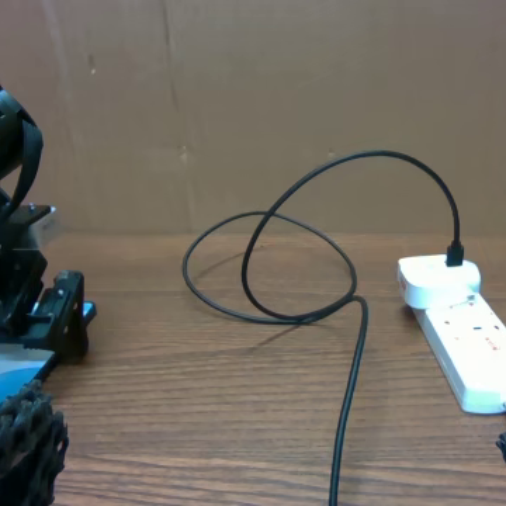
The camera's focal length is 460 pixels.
Prompt: Give the lateral move that would center the gripper on the phone. In m, please. Leave out the unit. Positive means right.
Response: -0.244

